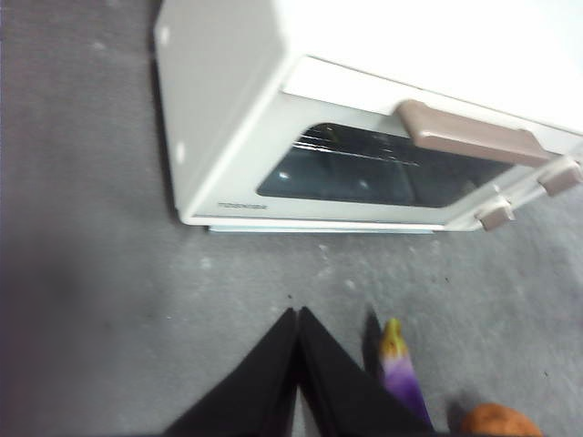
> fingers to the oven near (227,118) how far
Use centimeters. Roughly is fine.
15 cm from the fingertips.
